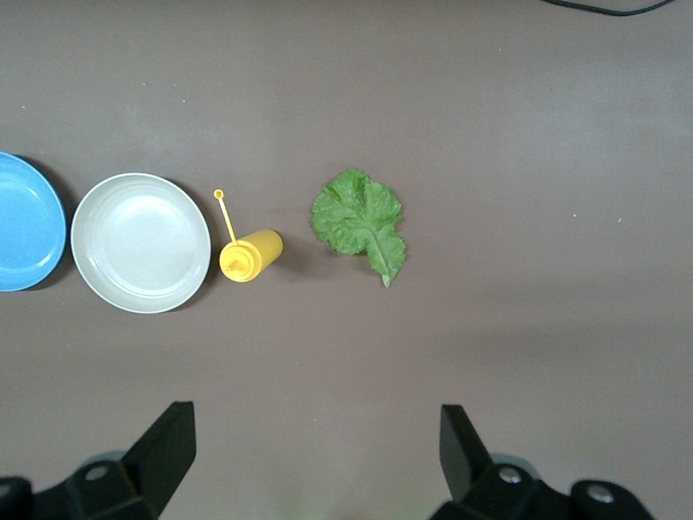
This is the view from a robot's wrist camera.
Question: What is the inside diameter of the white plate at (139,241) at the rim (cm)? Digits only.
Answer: 18.4

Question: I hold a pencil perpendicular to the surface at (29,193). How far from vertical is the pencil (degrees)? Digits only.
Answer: 5

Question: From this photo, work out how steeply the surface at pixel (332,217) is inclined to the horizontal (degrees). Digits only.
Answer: 7

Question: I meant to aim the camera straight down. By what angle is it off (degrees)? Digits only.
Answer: 10

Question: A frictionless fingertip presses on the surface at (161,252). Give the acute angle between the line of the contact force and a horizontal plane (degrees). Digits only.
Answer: 88

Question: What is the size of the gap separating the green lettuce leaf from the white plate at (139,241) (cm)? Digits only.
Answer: 14.5

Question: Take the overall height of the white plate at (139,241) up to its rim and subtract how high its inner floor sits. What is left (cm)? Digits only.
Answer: 2.0

